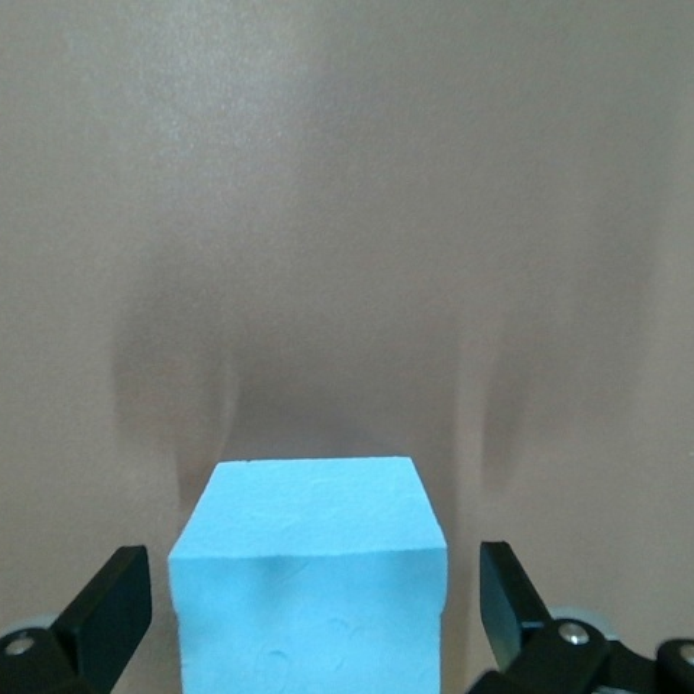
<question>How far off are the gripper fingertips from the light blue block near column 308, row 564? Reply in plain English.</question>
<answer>The separation between the fingertips and the light blue block near column 308, row 564 measures 5 cm.</answer>
